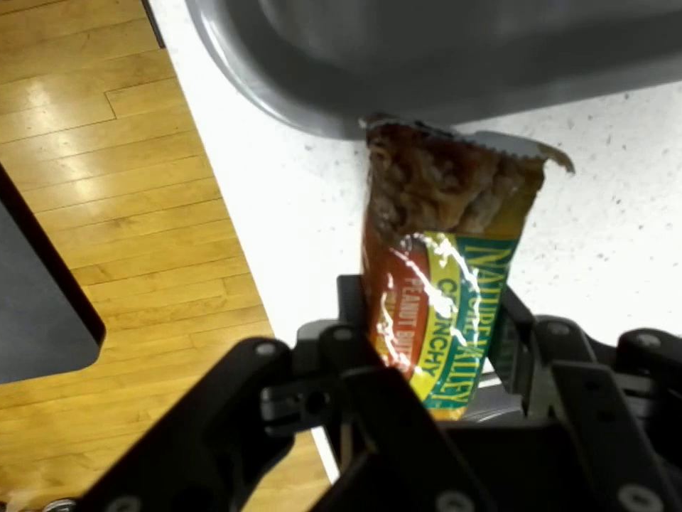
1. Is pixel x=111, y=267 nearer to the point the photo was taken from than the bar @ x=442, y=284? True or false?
False
